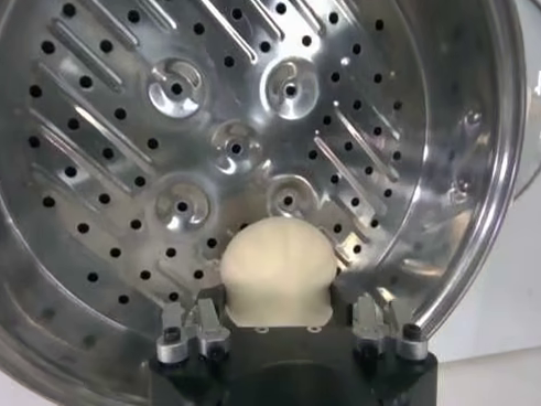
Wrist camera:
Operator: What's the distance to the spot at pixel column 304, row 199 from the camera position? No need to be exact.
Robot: 0.26 m
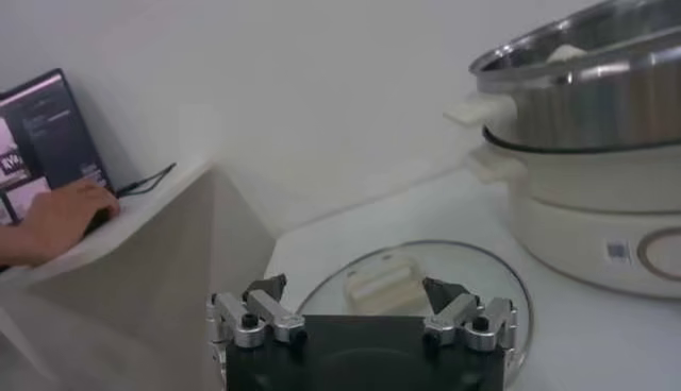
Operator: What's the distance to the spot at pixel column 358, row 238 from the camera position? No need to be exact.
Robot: 0.60 m
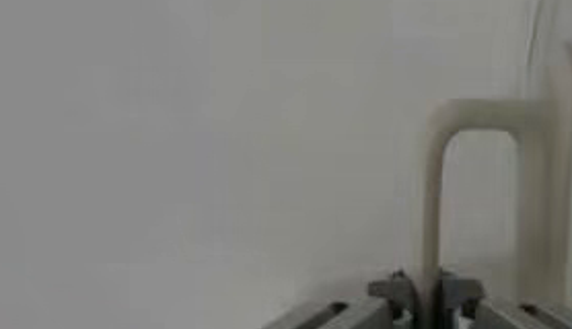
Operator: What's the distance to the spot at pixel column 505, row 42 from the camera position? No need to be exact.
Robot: 0.53 m
